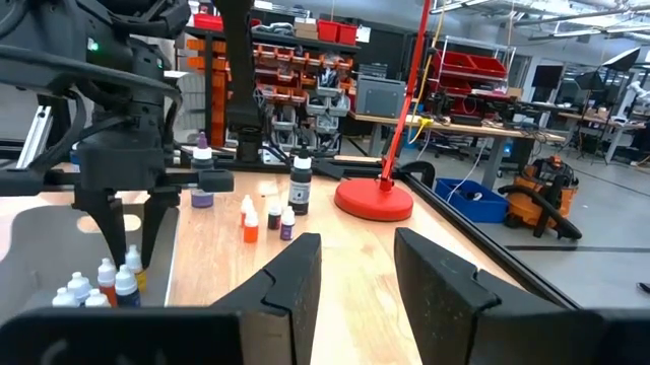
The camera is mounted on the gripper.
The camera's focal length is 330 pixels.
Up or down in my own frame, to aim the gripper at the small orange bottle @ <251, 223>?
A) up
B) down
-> B)
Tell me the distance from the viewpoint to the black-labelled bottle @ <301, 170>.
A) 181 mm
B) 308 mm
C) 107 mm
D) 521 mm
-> D)
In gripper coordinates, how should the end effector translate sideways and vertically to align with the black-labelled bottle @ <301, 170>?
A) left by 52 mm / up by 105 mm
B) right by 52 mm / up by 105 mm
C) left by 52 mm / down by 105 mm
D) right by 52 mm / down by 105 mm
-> C)
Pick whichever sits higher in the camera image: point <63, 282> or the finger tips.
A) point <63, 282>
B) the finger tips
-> B)
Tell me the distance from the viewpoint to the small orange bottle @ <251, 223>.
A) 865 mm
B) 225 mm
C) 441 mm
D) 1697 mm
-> C)
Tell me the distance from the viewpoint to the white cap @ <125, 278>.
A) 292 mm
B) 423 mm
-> A)
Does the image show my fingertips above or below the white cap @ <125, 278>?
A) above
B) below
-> A)
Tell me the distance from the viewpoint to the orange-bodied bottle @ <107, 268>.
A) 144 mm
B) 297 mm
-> B)
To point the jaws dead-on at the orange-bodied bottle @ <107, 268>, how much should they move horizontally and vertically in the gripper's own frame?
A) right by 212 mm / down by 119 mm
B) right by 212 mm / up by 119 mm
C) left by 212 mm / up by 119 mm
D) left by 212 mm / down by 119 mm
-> D)
